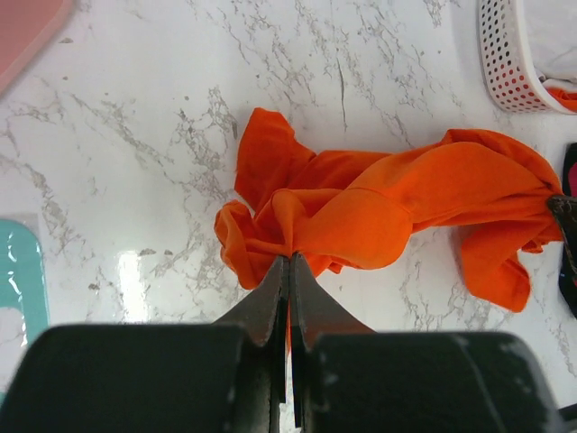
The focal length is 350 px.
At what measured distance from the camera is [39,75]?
0.345 m

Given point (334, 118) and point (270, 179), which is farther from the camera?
point (334, 118)

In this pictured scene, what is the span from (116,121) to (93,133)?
0.026 metres

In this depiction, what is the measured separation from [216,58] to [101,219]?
21.4cm

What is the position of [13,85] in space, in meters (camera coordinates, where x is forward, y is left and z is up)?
(0.339, 0.271, 0.129)

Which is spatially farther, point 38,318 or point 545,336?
point 545,336

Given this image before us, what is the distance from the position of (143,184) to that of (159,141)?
4.9 cm

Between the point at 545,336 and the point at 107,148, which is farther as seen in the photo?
the point at 545,336

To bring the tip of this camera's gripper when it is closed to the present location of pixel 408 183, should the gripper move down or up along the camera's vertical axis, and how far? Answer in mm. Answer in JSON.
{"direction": "up", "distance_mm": 47}

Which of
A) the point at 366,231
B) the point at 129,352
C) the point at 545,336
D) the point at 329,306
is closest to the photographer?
the point at 129,352

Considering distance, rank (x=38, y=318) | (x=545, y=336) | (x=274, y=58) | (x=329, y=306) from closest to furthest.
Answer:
(x=329, y=306)
(x=38, y=318)
(x=274, y=58)
(x=545, y=336)

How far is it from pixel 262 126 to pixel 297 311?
32.2 cm

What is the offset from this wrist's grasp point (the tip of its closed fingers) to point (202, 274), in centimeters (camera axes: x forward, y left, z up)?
(23.6, 9.8, -4.3)

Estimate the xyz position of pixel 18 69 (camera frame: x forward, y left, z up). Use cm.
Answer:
(32.8, 25.8, 13.9)

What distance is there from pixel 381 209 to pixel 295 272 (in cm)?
15.8

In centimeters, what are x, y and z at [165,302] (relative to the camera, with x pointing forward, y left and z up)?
(37.5, 13.7, -9.0)

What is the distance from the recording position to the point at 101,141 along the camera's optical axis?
360mm

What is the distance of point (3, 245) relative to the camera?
33.5cm

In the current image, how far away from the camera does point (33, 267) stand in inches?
13.47

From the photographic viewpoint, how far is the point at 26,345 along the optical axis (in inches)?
13.39

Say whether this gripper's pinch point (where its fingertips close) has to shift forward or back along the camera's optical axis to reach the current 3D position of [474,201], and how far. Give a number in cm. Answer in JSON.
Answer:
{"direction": "forward", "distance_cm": 18.1}

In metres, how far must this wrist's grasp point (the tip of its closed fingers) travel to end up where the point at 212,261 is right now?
0.257

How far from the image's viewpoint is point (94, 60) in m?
0.358

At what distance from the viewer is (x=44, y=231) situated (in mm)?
345

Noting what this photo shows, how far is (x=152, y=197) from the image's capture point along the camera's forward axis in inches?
14.67

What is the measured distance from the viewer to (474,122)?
48.5 cm

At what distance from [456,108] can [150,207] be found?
0.412m
